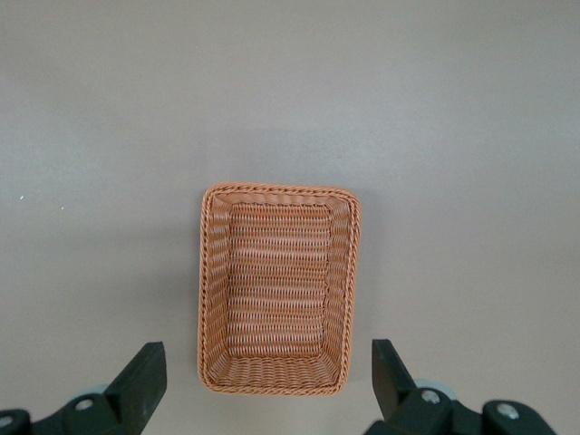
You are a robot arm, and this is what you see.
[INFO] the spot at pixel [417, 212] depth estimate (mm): 593
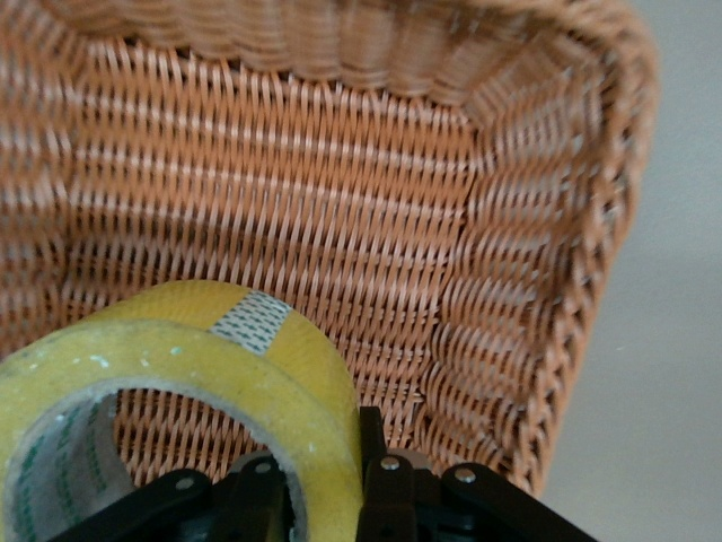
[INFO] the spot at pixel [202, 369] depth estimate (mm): 102
